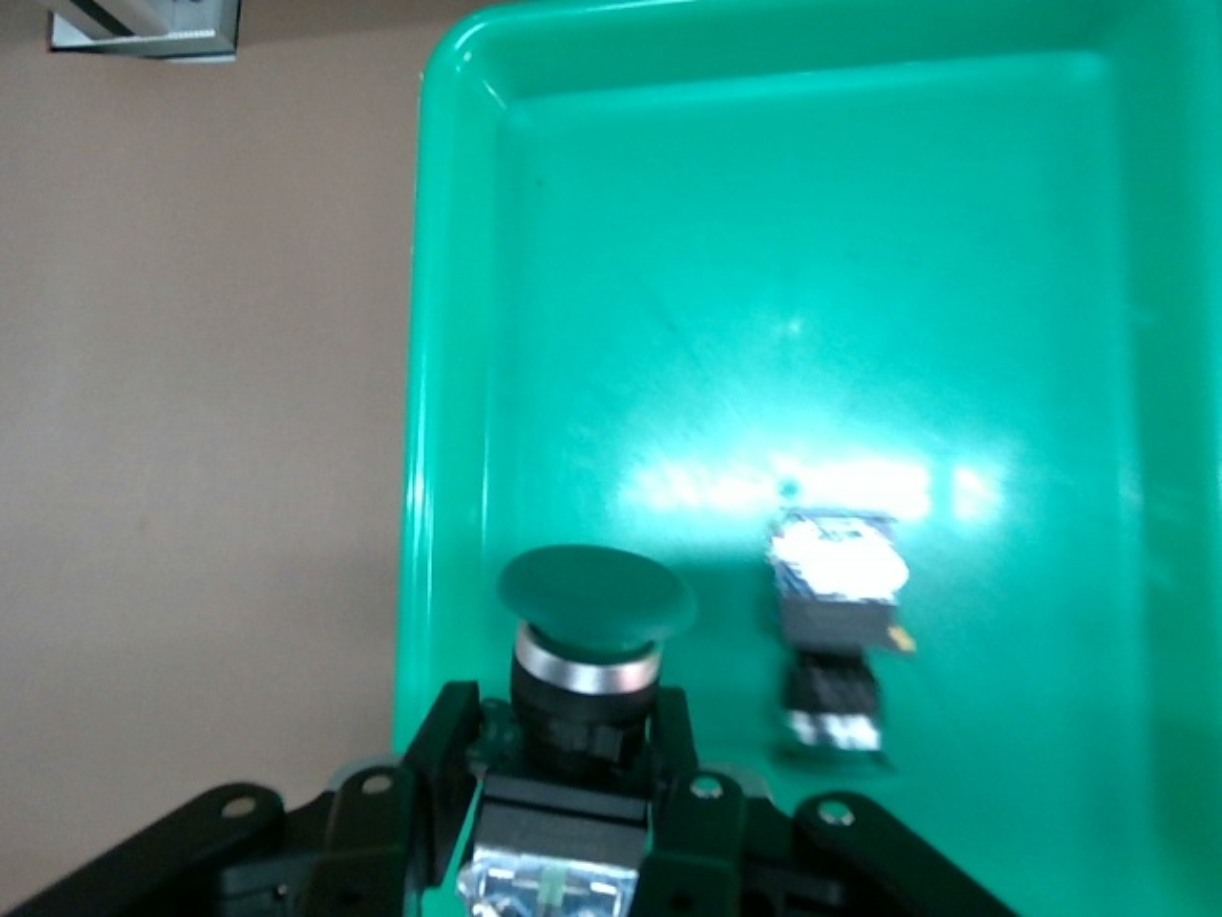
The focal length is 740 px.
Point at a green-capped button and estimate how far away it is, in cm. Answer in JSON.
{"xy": [594, 640], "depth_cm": 13.6}
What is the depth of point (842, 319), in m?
0.25
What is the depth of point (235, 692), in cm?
27.3
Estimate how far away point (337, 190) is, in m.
0.29
